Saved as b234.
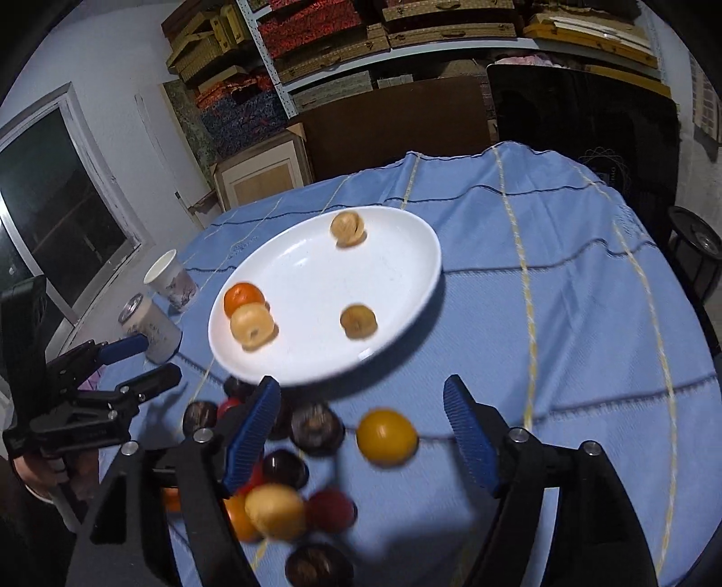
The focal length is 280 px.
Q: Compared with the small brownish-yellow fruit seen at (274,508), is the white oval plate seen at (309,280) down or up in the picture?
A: Up
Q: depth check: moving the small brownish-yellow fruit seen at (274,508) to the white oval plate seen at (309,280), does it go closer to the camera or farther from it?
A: Farther
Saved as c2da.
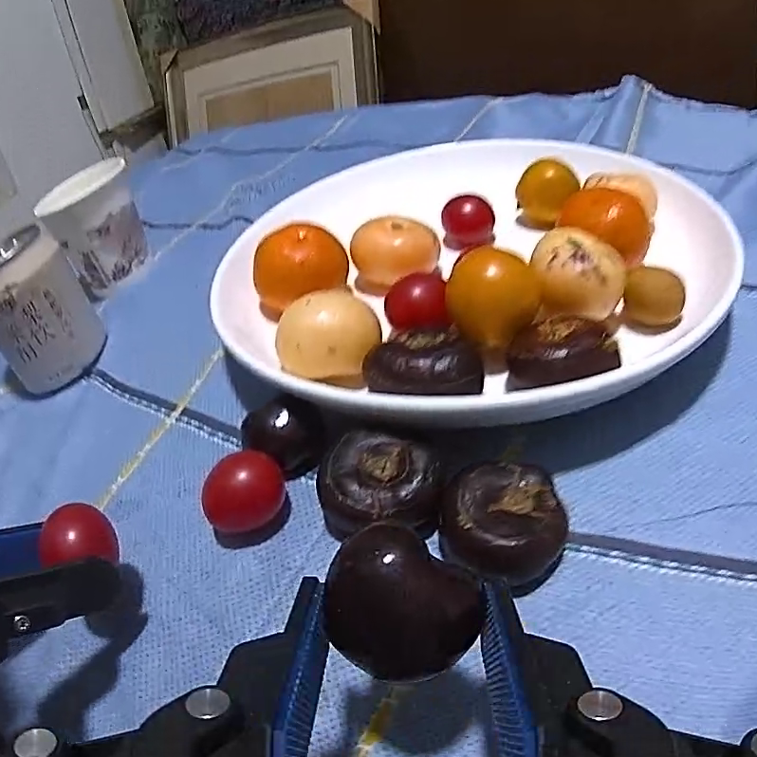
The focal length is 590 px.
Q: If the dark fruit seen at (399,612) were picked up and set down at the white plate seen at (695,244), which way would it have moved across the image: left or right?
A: Right
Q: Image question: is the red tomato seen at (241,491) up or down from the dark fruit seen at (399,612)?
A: Up
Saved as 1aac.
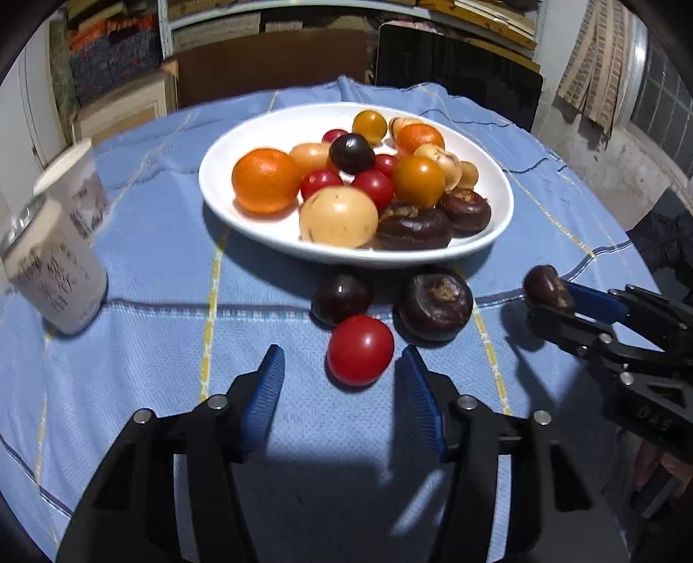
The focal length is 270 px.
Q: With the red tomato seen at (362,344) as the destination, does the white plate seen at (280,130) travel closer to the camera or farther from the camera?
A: Closer
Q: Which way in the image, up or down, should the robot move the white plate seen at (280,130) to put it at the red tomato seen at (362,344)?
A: Down
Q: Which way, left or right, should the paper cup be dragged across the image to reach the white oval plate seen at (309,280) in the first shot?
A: Right
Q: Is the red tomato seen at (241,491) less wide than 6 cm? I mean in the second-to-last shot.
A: Yes
